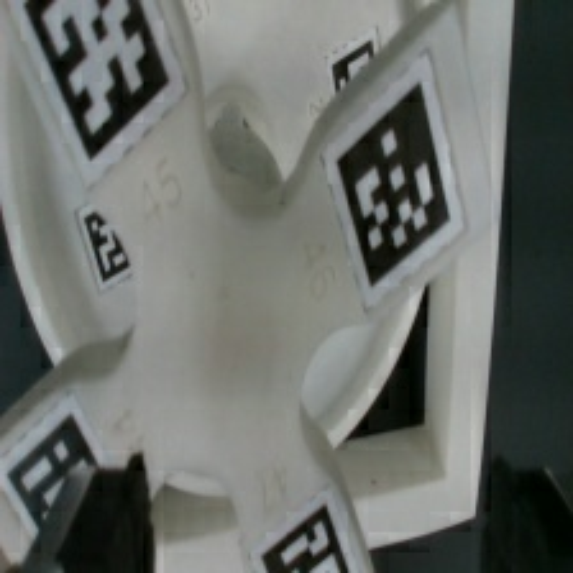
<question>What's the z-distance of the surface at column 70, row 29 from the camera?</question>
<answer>3.0 in or so.</answer>
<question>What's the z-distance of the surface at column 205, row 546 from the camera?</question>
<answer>8.3 in or so.</answer>
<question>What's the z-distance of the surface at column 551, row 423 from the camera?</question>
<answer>9.9 in or so.</answer>
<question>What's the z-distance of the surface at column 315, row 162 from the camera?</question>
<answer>3.3 in or so.</answer>
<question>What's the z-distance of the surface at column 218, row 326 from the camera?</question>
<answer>3.7 in or so.</answer>
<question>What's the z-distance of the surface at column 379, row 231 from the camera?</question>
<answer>3.5 in or so.</answer>
